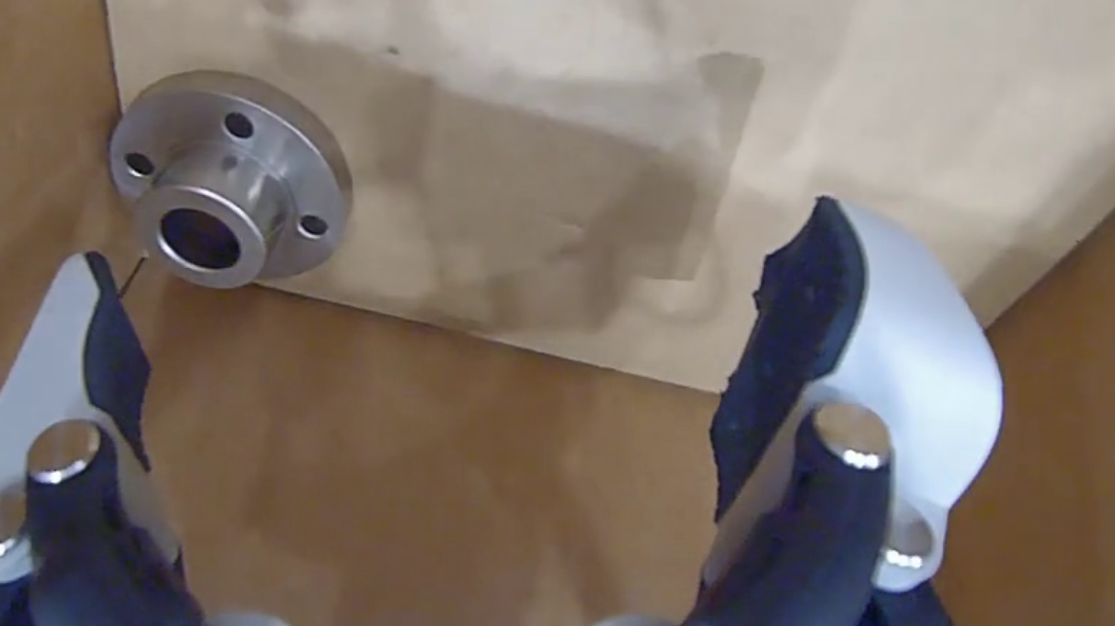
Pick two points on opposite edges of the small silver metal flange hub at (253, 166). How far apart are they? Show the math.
Actual size ≈ 4.8 cm
Edges: (135, 218), (331, 133)
Size in pixels = √((331 - 135)² + (218 - 133)²) = 214 px
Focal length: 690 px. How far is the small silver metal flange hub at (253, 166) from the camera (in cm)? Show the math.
Distance = focal length × actual size / size in pixels = 690 × 4.8 / 214 = 15.5 cm
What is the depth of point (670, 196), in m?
0.150
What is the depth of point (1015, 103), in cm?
12.2
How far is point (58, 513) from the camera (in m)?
0.073
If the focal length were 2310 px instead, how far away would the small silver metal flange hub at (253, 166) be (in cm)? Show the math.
Distance = focal length × actual size / size in pixels = 2310 × 4.8 / 214 = 51.8 cm
